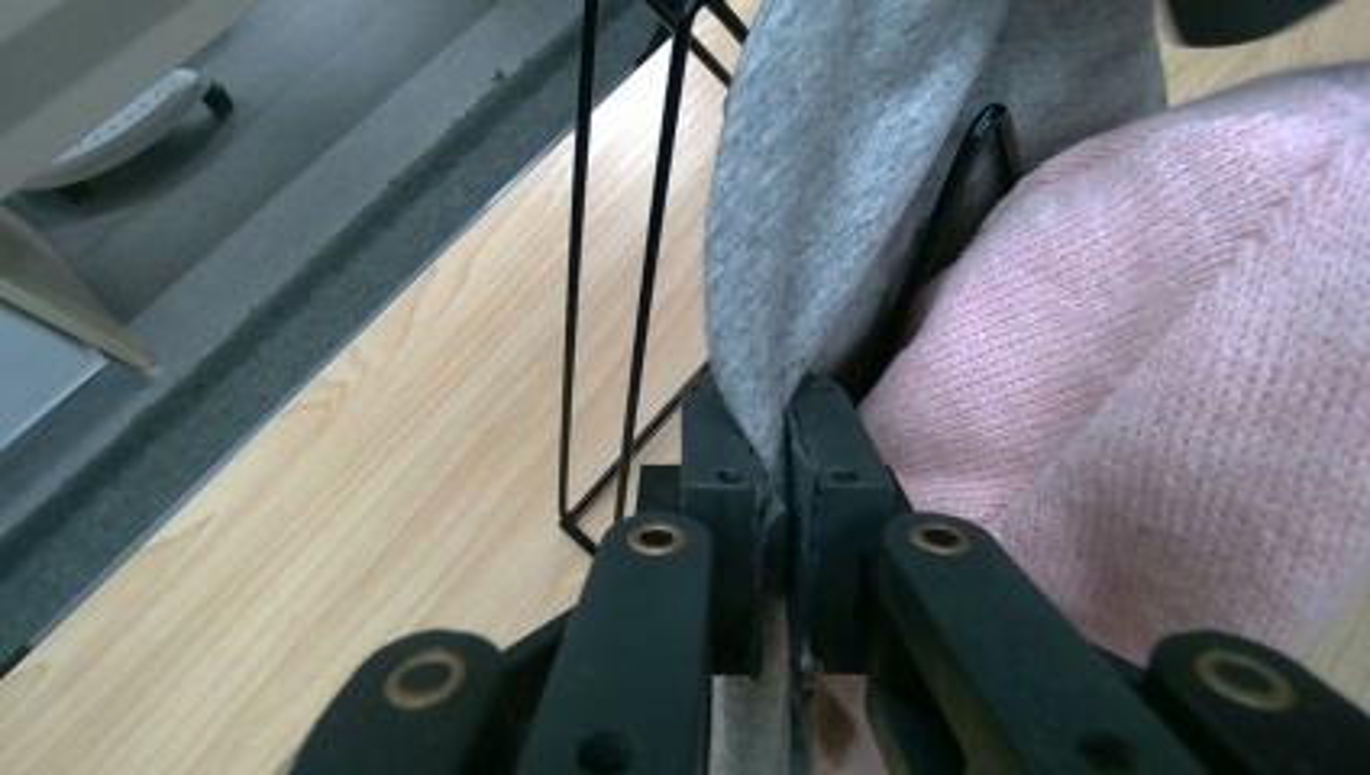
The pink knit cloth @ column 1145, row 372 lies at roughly 9cm from the camera.
